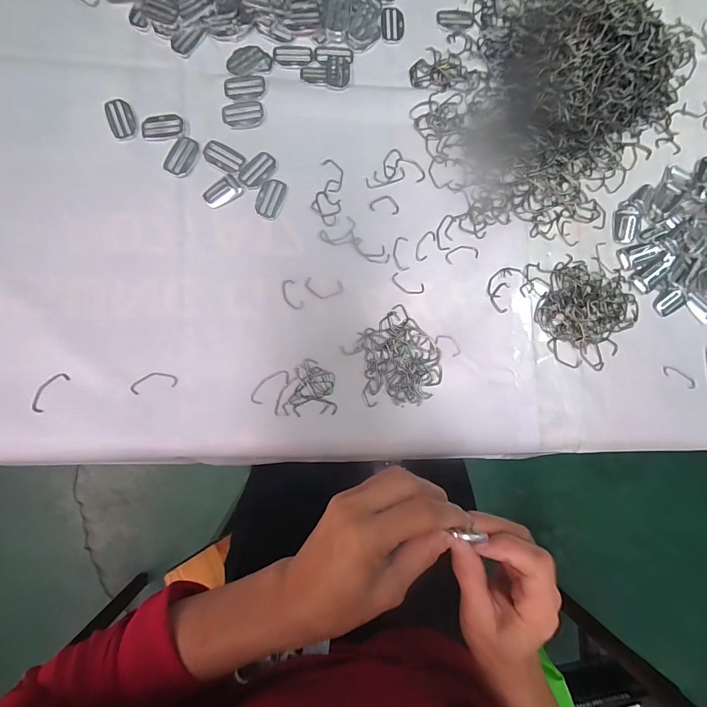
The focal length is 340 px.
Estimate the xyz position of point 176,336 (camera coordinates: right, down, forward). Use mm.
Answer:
(-188, -18, 364)

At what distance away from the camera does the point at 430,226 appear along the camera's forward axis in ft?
1.29

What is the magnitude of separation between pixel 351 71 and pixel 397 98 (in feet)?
0.20

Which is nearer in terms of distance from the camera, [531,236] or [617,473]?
[531,236]

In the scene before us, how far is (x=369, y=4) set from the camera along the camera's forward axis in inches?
16.18

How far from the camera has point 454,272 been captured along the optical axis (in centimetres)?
39.3

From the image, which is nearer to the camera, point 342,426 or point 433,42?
point 342,426

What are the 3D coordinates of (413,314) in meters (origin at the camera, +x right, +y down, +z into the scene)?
(0.066, -0.044, 0.383)

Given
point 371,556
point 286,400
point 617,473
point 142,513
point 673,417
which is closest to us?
point 371,556

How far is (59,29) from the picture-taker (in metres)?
0.39

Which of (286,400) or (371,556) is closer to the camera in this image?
(371,556)

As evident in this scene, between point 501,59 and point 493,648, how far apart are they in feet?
1.94

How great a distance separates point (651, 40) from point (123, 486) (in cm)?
138.9

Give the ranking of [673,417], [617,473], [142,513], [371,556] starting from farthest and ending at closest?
[617,473] > [142,513] > [673,417] > [371,556]

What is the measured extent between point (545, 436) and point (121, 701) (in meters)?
0.41

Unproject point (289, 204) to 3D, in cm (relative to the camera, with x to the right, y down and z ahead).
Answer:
(-7.1, -16.7, 38.4)

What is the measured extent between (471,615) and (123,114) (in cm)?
57.3

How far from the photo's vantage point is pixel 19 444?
13.00 inches

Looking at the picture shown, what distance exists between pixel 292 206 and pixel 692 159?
19.77 inches

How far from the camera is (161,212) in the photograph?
378 millimetres

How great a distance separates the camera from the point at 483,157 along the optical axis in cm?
40.9

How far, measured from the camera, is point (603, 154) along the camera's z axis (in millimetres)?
420

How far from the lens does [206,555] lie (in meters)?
0.49
